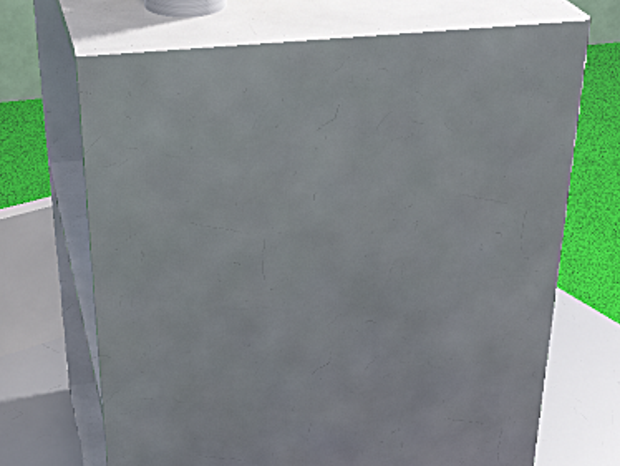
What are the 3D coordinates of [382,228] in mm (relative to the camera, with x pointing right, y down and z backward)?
(44, -3, -768)

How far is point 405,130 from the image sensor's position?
74.1 cm

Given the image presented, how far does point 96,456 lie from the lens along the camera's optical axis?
1127 millimetres

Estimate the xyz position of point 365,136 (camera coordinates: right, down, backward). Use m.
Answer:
(0.032, -0.056, -0.736)

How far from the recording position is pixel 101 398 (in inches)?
30.70

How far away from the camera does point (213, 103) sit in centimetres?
70.2

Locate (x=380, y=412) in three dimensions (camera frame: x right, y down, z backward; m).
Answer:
(0.047, 0.118, -0.833)

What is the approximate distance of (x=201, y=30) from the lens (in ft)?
2.337

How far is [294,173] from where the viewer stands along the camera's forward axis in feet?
2.411

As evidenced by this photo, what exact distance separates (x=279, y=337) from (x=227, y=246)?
7.5cm

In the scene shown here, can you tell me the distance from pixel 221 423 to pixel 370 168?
0.631ft

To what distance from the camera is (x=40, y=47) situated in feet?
3.503

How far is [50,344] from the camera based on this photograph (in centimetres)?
131.1

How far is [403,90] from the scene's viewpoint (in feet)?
2.392
